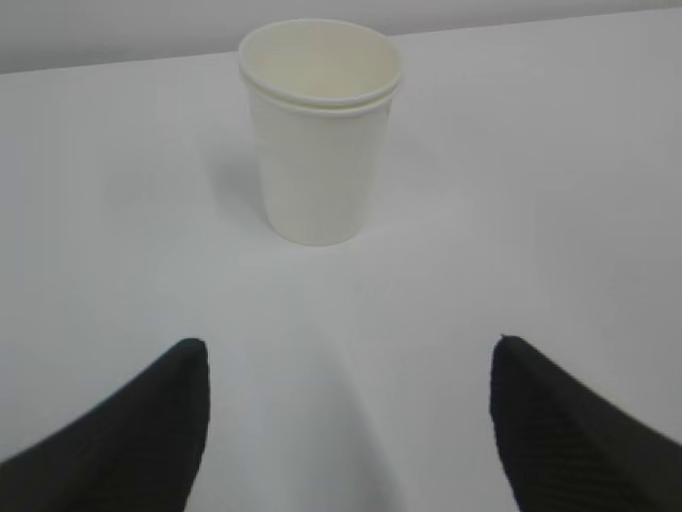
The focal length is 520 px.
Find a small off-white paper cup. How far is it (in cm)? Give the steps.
Location: (320, 127)
Edges: (255, 132), (384, 132)
Size in the image = 384 - 255 = 129 px
Actual size ≈ 5.4 cm
Depth = focal length × actual size / size in the image = 520 × 5.4 / 129 = 21.8 cm
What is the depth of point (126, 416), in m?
0.08
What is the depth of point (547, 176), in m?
0.31
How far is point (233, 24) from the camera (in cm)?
42.4
